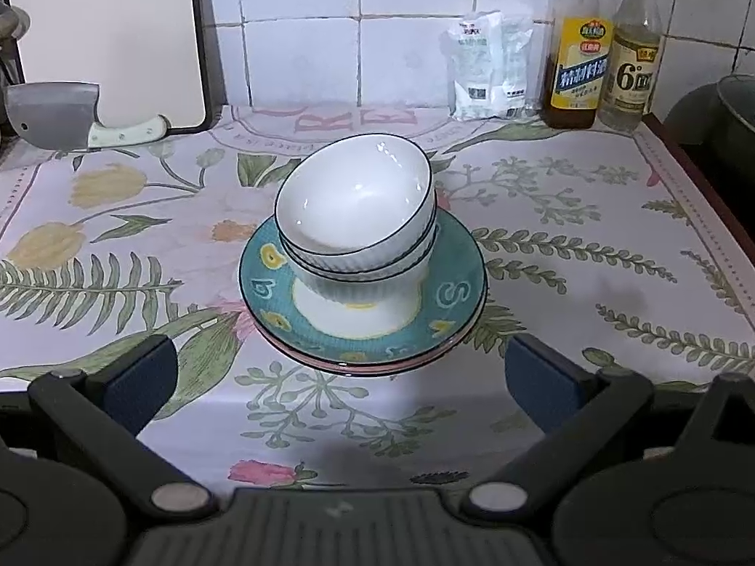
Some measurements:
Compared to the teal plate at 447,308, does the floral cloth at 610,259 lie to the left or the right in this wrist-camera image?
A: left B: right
B
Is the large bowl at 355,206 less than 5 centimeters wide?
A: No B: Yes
A
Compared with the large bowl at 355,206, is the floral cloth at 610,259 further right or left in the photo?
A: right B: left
A
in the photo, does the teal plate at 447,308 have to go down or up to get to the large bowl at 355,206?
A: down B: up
B
